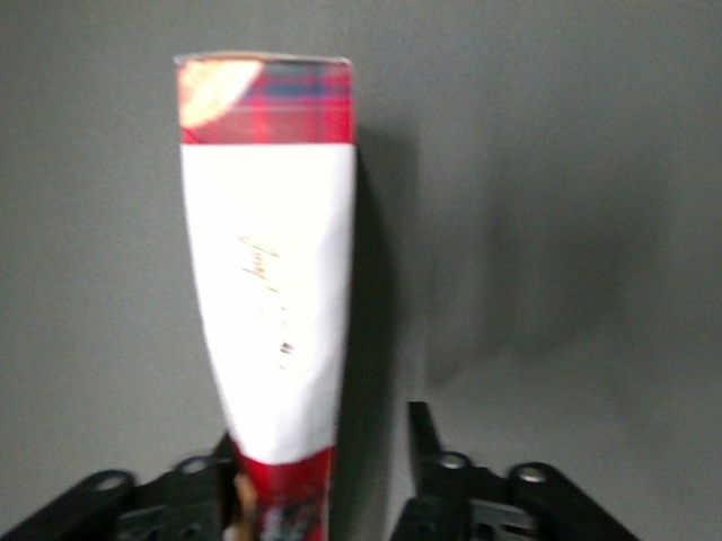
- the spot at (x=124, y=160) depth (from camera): 190 mm
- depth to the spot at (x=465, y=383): 190 mm
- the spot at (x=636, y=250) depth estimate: 174 mm
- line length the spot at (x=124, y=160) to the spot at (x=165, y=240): 39 mm
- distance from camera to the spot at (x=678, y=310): 175 mm
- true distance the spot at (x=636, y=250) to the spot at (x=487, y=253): 59 mm
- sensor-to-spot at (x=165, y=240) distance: 194 mm
